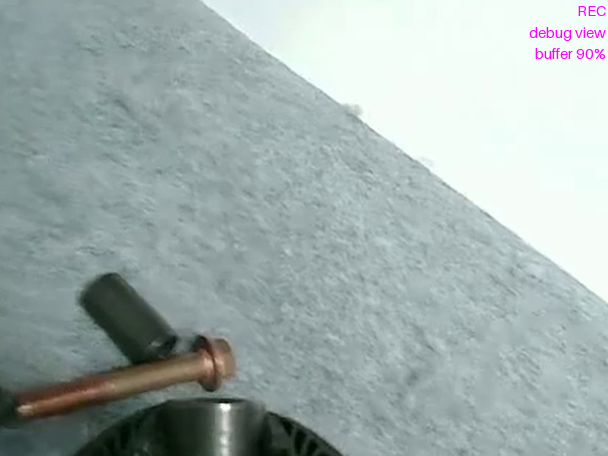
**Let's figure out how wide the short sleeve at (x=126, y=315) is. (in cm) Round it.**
Somewhere near 2cm.

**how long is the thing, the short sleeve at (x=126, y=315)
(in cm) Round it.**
close to 4cm

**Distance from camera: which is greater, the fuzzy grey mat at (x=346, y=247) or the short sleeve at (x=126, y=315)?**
My answer is the fuzzy grey mat.

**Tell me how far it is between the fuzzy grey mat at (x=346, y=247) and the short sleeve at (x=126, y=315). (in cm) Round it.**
~15cm

